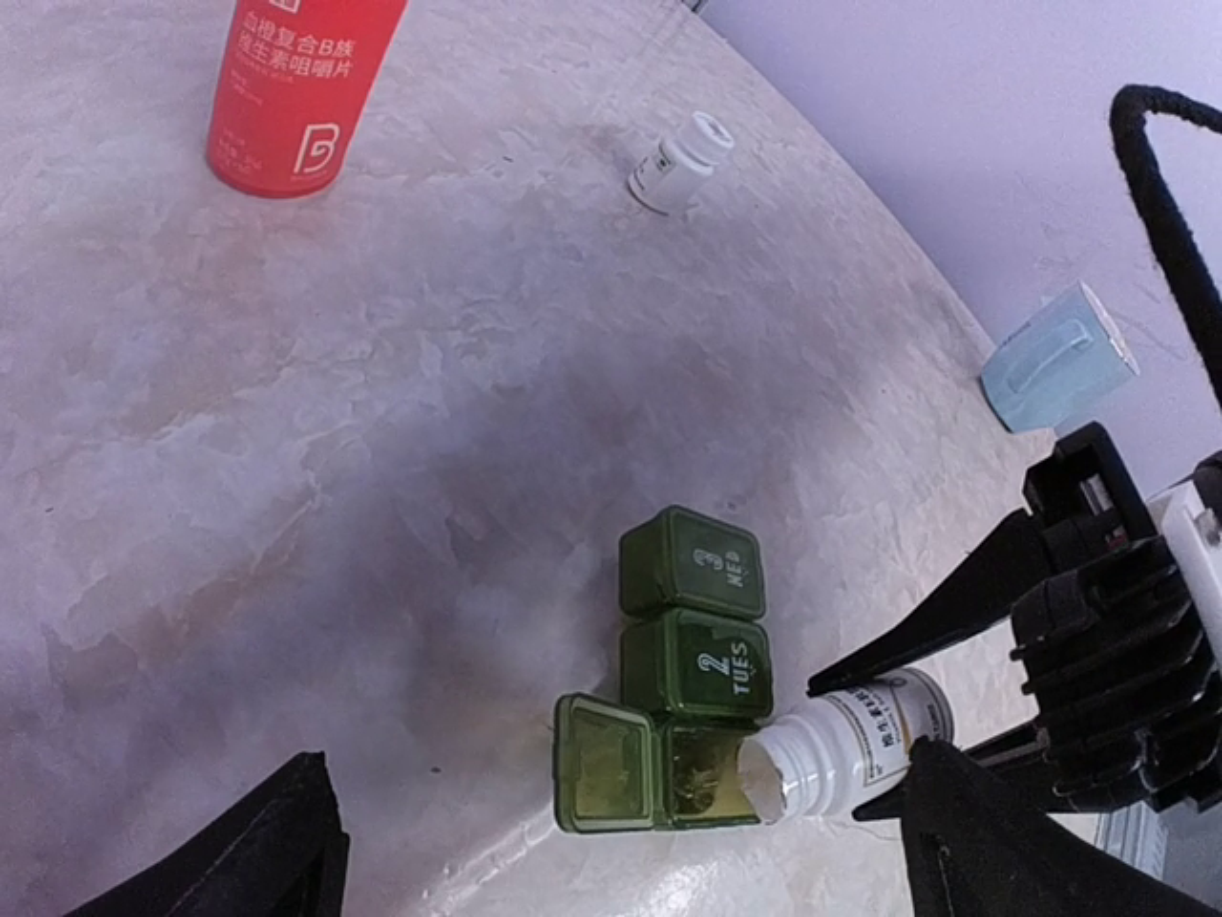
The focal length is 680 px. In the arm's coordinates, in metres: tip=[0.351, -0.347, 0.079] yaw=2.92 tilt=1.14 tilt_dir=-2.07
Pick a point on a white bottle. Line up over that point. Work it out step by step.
White bottle: at (833, 753)
Where the gripper would land: (468, 817)
Error right in the picture ≈ 0.075 m
Error up in the picture ≈ 0.013 m
Picture right, in the arm's axes = (cos(yaw), sin(yaw)) = (cos(2.92), sin(2.92)) = (-0.976, 0.220)
Picture up, in the arm's axes = (-sin(yaw), cos(yaw)) = (-0.220, -0.976)
Move = error right × picture right + error up × picture up = 0.075 × (-0.976, 0.220) + 0.013 × (-0.220, -0.976) = (-0.076, 0.004) m
New position = tip + move = (0.351, -0.347) + (-0.076, 0.004) = (0.275, -0.343) m
Length of the move = √((-0.076)² + 0.004²) = 0.076 m
Lined up to begin with (within 0.02 m)? 0.076 ≥ 0.02, so no
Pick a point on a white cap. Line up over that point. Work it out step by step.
White cap: at (701, 134)
Where the gripper would land: (468, 817)
Error right in the picture ≈ 0.059 m
Error up in the picture ≈ 0.274 m
Picture right, in the arm's axes = (cos(yaw), sin(yaw)) = (cos(2.92), sin(2.92)) = (-0.976, 0.220)
Picture up, in the arm's axes = (-sin(yaw), cos(yaw)) = (-0.220, -0.976)
Move = error right × picture right + error up × picture up = 0.059 × (-0.976, 0.220) + 0.274 × (-0.220, -0.976) = (-0.118, -0.254) m
New position = tip + move = (0.351, -0.347) + (-0.118, -0.254) = (0.233, -0.601) m
Length of the move = √((-0.118)² + (-0.254)²) = 0.280 m
Lined up to begin with (within 0.02 m)? 0.280 ≥ 0.02, so no
